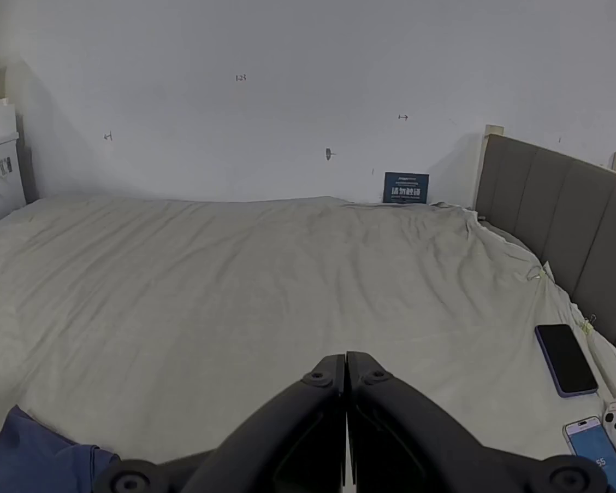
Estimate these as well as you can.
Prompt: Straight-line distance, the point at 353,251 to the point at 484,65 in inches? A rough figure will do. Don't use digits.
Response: Thirty-five inches.

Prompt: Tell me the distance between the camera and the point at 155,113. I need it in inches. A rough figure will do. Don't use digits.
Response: Forty-three inches.

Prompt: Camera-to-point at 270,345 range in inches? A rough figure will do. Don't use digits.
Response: Twenty inches.

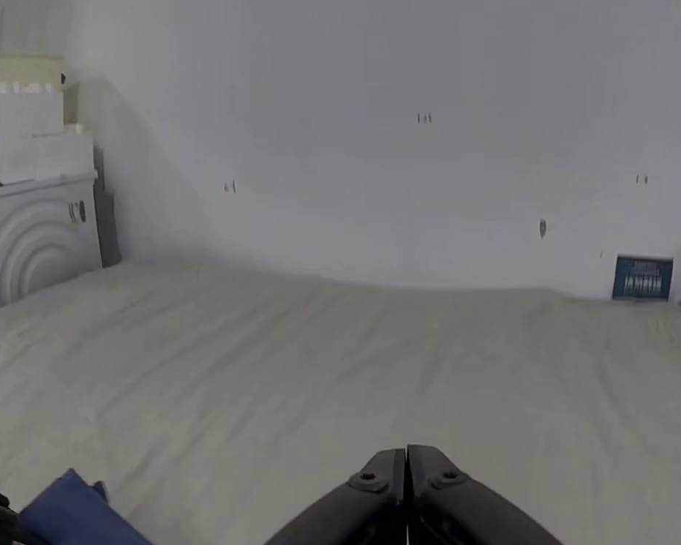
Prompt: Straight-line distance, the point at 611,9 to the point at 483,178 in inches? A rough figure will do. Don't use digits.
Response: Twenty-four inches.

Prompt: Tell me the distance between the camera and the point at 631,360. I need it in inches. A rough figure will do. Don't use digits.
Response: Twenty-four inches.

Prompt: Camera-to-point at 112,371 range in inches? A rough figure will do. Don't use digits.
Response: Twenty-seven inches.

